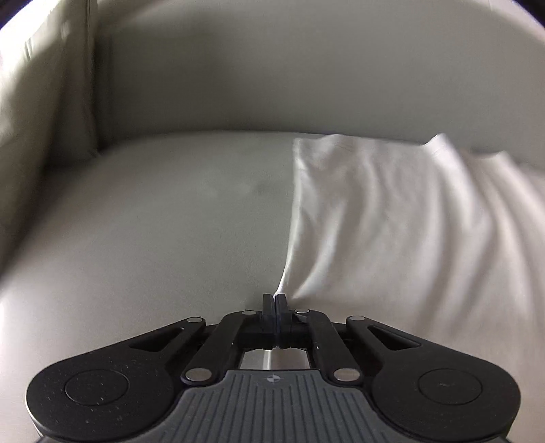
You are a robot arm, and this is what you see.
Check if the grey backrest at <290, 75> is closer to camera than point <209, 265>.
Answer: No
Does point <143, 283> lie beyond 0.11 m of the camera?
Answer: Yes
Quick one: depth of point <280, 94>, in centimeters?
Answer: The camera is 34.2 cm from point <280, 94>.
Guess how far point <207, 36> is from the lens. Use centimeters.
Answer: The camera is 31.9 cm from point <207, 36>.
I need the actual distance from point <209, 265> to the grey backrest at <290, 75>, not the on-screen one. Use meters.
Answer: About 0.315 m, straight-line.
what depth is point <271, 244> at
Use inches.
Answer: I'd estimate 7.2 in.
